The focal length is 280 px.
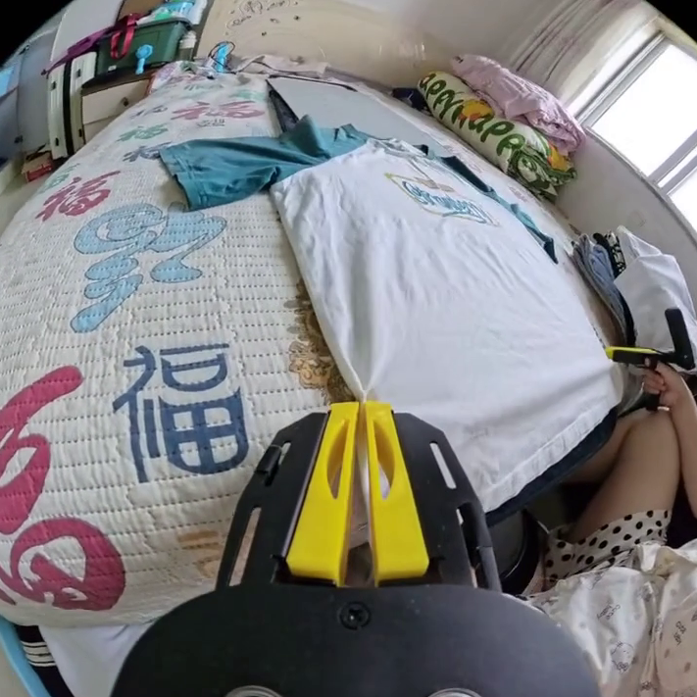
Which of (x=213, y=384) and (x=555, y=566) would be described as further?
(x=555, y=566)

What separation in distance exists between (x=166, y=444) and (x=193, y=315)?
15.4 centimetres

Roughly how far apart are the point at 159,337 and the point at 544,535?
3.878ft

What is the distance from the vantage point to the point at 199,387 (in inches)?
9.83

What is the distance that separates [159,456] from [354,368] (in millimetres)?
221

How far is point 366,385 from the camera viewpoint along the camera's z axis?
301 millimetres

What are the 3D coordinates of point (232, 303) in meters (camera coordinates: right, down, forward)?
(-0.142, -0.059, 0.327)

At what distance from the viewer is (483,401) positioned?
34.9 cm

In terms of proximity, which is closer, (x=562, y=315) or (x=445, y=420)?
(x=445, y=420)

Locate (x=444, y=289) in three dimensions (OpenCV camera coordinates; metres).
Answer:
(0.157, -0.101, 0.440)

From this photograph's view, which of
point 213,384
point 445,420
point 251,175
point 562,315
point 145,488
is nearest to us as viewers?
point 145,488

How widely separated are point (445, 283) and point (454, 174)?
69.5 cm

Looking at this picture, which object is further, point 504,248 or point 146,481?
point 504,248

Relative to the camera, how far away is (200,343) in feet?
0.92

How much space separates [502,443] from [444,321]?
199 millimetres

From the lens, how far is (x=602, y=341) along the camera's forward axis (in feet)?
2.44

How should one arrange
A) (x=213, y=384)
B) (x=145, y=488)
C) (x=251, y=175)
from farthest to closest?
1. (x=251, y=175)
2. (x=213, y=384)
3. (x=145, y=488)

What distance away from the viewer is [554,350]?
19.32 inches

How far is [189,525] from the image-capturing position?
18.8cm

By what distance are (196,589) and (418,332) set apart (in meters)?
0.42

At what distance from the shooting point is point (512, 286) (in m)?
0.55

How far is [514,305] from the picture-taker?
50.8 cm

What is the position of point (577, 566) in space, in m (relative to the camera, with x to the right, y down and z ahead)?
(0.671, 0.591, 0.444)
